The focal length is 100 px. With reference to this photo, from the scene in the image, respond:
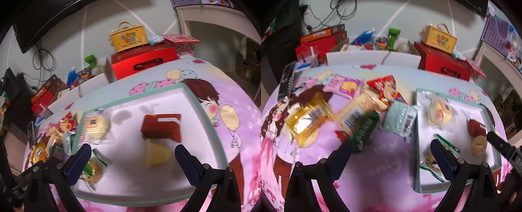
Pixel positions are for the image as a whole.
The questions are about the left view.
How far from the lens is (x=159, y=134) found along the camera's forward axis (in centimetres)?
17.2

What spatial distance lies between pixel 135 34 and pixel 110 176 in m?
0.653

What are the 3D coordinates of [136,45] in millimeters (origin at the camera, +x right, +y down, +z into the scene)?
(24, -419, 497)

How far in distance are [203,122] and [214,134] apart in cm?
4.0

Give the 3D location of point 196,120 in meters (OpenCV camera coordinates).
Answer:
(0.134, 0.012, 0.179)

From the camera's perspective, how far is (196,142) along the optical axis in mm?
153

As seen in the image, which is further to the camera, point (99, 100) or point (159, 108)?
point (99, 100)

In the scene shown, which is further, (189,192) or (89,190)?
(89,190)

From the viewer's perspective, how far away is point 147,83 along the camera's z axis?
311 millimetres

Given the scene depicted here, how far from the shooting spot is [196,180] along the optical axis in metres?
0.055

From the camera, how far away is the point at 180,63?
12.59 inches

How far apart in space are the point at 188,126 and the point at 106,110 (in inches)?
7.63

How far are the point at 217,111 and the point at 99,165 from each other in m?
0.276

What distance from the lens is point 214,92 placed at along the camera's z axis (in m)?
0.190

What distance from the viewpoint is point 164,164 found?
0.493 ft

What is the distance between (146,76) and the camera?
1.128 feet

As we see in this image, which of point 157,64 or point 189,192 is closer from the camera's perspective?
point 189,192

